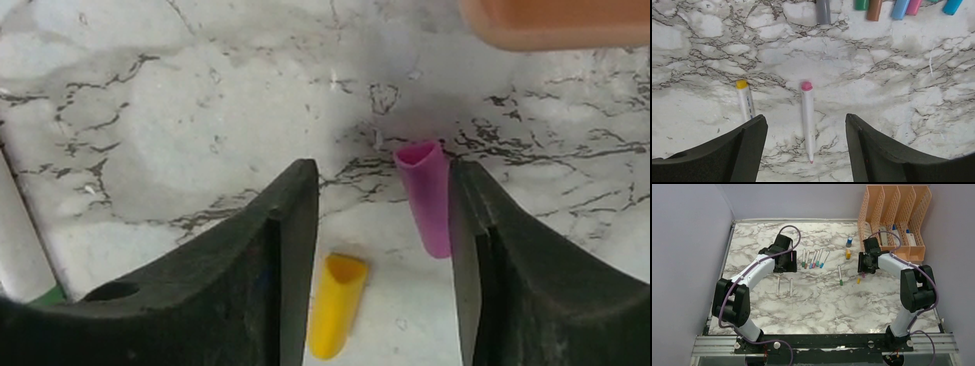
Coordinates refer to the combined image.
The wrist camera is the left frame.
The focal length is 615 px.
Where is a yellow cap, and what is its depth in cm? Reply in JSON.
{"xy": [334, 305], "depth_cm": 17.2}
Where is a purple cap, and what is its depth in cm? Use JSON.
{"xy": [426, 195], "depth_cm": 16.5}
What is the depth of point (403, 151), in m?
0.16
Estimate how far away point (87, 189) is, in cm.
17.6
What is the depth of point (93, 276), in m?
0.19
